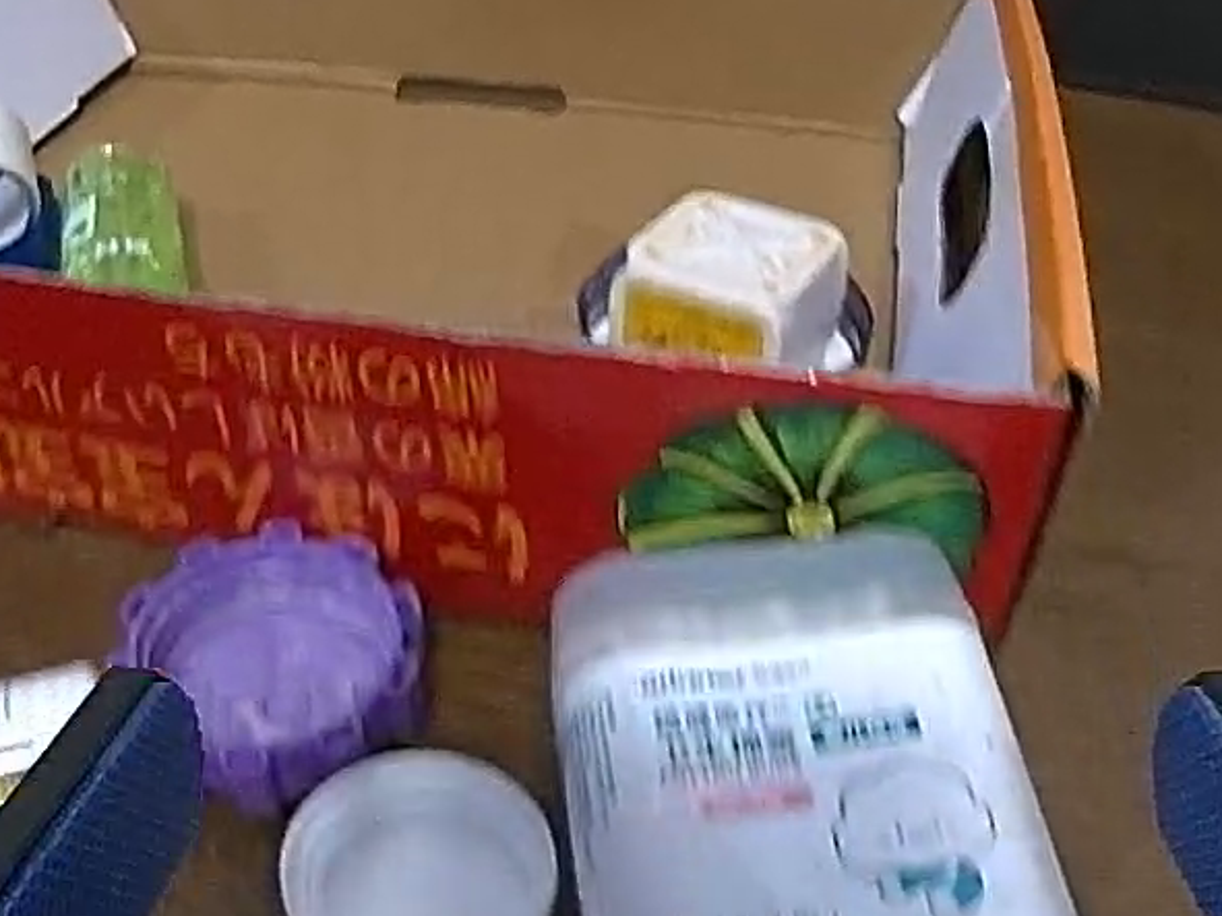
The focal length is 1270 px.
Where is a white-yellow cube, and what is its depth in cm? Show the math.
Position in the image: (739, 282)
Opposite edges: (625, 263), (844, 294)
Size in pixels = sqrt((844 - 625)^2 + (294 - 263)^2) = 221 px
Physical size ≈ 4.7 cm
Distance = focal length * physical size / size in pixels = 1270 * 4.7 / 221 = 27.0 cm
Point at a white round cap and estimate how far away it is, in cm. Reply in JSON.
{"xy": [416, 869], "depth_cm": 17.1}
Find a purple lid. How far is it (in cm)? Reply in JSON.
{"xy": [290, 646], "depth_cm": 19.7}
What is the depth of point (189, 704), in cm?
10.5
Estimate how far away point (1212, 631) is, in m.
0.23
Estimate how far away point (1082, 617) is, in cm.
23.7
